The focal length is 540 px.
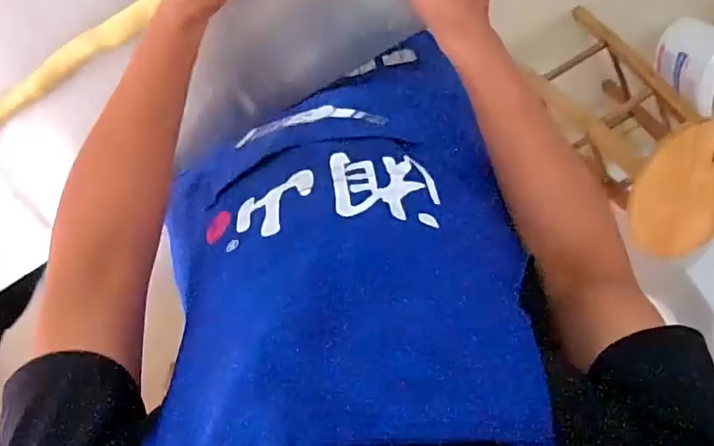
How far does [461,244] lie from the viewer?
37.3cm

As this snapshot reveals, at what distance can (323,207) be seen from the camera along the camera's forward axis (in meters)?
0.40

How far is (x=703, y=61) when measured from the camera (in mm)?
1147

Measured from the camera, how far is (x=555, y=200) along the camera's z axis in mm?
406

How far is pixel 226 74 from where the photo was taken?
0.63 meters

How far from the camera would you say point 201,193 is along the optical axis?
521 millimetres
